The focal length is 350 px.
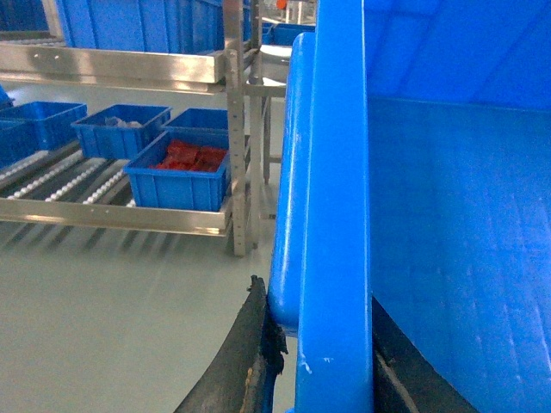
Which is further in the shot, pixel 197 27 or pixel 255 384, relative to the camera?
pixel 197 27

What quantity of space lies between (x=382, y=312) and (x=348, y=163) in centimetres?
3.6

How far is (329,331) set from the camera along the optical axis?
71mm

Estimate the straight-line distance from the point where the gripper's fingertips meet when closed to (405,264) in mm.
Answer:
163

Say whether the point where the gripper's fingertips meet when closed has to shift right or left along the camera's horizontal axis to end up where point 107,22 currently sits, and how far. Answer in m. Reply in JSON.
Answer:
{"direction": "left", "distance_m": 0.463}

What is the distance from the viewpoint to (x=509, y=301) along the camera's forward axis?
235 mm

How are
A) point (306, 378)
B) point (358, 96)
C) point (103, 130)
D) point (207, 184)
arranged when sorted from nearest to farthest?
point (306, 378)
point (358, 96)
point (207, 184)
point (103, 130)

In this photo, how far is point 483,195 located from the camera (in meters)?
0.269

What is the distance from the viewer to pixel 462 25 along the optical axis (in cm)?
22.7

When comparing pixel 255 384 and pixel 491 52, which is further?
pixel 491 52

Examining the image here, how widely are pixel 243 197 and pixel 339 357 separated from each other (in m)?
1.284

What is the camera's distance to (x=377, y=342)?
0.072 meters

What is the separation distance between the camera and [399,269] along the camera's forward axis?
242 mm

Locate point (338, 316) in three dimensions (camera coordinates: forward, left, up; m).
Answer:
(0.072, -0.011, -0.021)

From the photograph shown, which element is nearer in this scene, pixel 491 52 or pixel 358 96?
pixel 358 96

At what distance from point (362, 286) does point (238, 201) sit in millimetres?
1288

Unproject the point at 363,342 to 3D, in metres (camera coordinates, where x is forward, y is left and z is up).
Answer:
(0.070, -0.016, -0.026)

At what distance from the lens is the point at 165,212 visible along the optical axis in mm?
1224

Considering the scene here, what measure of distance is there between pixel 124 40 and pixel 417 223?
954 millimetres

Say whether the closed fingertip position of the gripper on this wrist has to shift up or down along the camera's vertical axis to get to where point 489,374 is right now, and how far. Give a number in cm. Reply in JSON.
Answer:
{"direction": "down", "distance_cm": 7.9}

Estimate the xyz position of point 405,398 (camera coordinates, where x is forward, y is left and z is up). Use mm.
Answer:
(61, -22, -33)

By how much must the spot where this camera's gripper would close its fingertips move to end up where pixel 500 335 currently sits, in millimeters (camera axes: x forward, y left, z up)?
(125, -133, -57)

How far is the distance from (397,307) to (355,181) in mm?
173

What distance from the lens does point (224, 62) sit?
3.396 ft

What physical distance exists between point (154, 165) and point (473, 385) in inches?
53.74

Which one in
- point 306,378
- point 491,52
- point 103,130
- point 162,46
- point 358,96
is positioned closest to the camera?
point 306,378

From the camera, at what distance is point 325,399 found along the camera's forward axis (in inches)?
2.55
